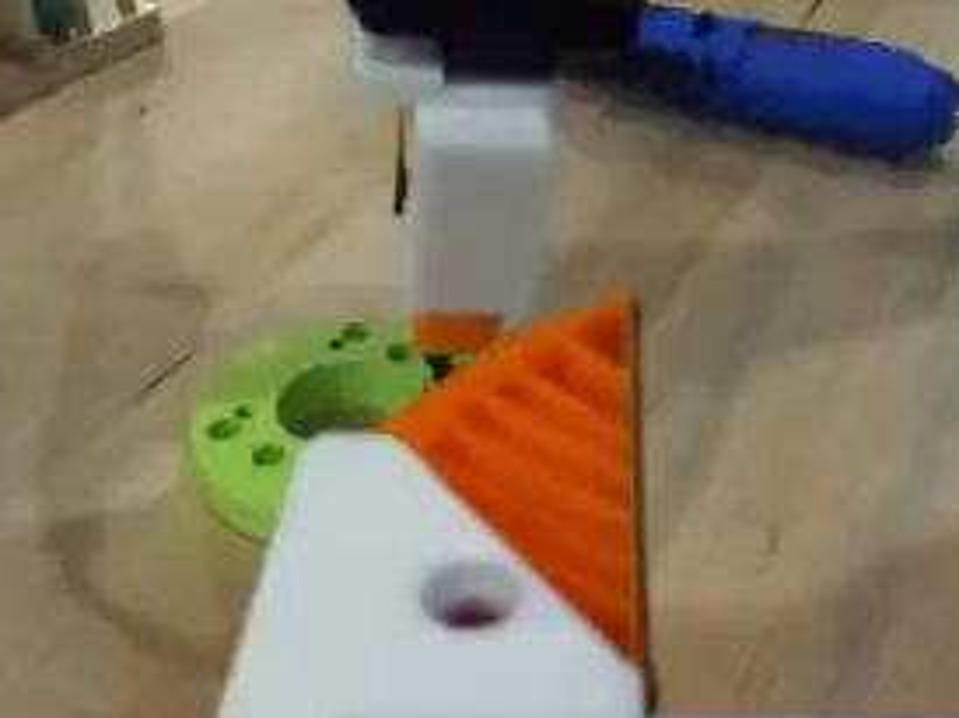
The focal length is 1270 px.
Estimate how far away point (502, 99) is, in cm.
32.1
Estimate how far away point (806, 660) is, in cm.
34.3
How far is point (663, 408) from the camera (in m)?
0.424
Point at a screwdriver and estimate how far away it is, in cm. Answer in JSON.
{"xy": [841, 92], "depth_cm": 53.7}
